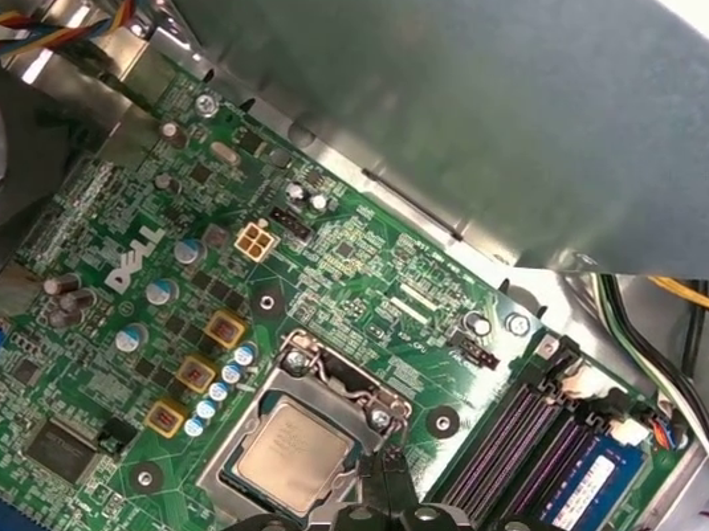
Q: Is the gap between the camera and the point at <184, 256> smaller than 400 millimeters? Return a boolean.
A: True
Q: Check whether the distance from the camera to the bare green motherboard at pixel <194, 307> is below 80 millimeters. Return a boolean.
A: False
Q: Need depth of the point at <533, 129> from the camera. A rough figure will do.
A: About 78 millimeters
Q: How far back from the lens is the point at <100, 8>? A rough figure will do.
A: About 151 millimeters
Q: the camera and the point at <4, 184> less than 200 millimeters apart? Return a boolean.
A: True
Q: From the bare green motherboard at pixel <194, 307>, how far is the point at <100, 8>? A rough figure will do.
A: About 96 millimeters
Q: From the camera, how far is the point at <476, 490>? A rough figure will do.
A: About 182 millimeters
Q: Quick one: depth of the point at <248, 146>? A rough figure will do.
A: About 181 millimeters
